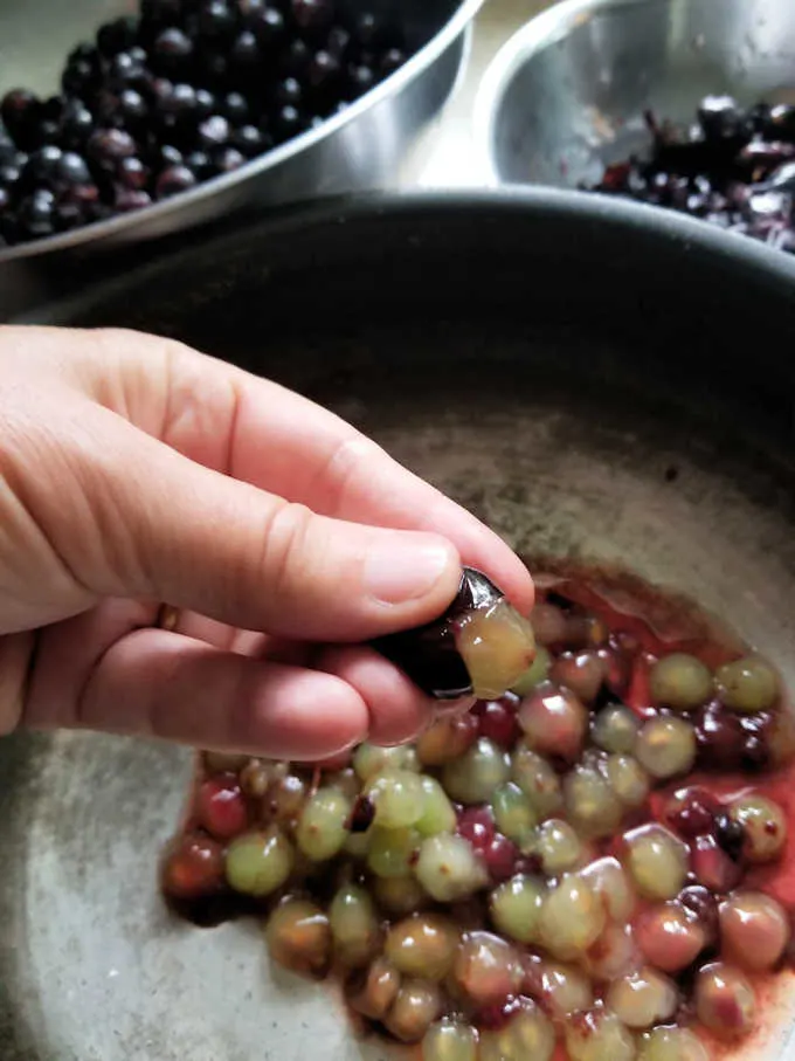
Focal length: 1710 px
camera-to-reddish grape at (222,806) distance: 35 centimeters
range the dark purple grape skin at (440,642) to the reddish grape at (222,806): 9 centimeters
the surface at (152,145) / the surface at (399,661) distance: 16 centimeters
sensor-to-dark purple grape skin at (440,642) distance: 28 centimeters
